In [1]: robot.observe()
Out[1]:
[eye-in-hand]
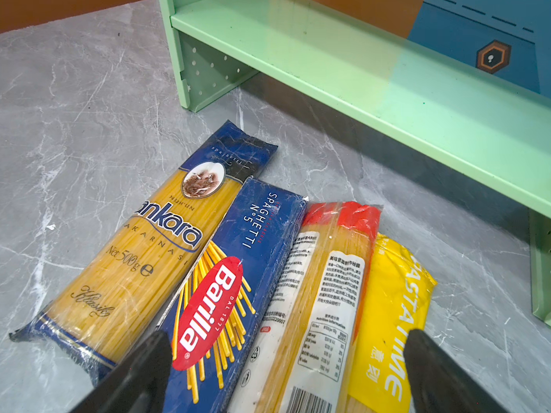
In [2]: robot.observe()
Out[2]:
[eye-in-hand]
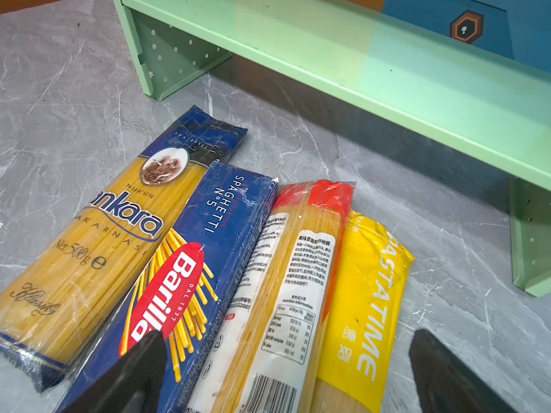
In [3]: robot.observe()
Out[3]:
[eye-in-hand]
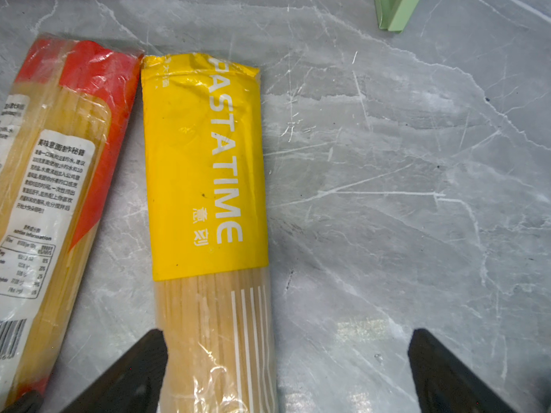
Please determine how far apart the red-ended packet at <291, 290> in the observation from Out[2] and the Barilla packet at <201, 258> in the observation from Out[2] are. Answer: The distance is about 74 mm.
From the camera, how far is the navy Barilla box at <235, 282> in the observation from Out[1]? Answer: Somewhere near 221 mm.
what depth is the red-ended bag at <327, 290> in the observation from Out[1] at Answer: It's 217 mm away.
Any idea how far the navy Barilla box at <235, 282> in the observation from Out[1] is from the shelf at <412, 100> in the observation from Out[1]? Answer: About 231 mm apart.
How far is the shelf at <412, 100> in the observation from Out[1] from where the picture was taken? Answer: The camera is 248 mm from the shelf at <412, 100> in the observation from Out[1].
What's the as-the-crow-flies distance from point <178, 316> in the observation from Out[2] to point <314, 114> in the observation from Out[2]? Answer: roughly 319 mm
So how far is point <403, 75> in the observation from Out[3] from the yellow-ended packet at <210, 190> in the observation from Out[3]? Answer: They're about 182 mm apart.
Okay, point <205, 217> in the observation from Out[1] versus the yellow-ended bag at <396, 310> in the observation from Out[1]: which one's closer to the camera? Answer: Closer: the yellow-ended bag at <396, 310> in the observation from Out[1]
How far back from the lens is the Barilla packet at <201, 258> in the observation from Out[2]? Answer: It's 212 mm away.
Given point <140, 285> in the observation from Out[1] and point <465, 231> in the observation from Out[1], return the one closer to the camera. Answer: Point <140, 285> in the observation from Out[1], by the look of it.
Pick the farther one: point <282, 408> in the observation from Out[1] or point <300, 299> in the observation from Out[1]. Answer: Point <300, 299> in the observation from Out[1].
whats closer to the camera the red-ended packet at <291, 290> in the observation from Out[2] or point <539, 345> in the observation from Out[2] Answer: Should be the red-ended packet at <291, 290> in the observation from Out[2].
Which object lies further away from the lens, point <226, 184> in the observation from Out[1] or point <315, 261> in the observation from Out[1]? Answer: I think point <226, 184> in the observation from Out[1].
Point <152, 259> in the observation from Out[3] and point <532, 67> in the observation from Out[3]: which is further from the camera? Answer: Point <532, 67> in the observation from Out[3].
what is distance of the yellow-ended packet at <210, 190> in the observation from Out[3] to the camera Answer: That's 164 mm.
